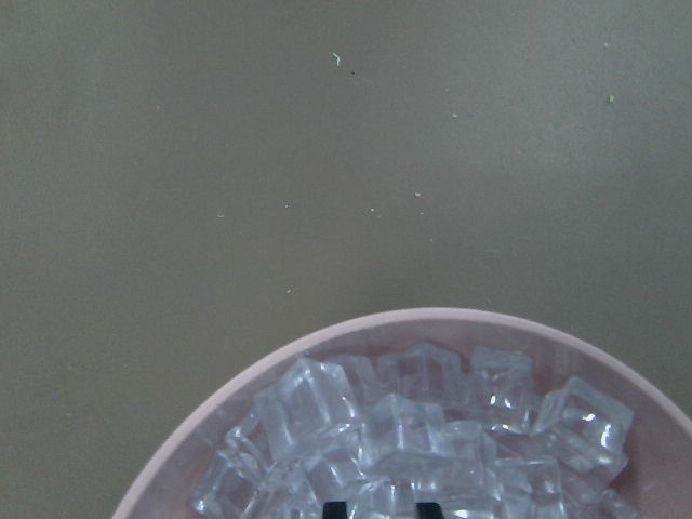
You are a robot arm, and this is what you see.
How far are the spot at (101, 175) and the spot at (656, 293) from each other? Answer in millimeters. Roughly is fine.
About 287 mm apart.
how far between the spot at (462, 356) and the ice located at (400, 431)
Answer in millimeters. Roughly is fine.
The distance is about 31 mm.
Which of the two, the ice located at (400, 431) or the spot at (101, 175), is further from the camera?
The spot at (101, 175), I'd say.
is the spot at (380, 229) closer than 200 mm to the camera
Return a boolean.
False
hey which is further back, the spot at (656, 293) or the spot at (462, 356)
The spot at (656, 293), it's more distant.
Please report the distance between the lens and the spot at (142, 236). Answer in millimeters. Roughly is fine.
I'd say 239 mm.
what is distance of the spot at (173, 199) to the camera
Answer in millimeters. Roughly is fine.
244 mm from the camera.
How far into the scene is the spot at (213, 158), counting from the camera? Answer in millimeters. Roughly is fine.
The depth is 250 mm.
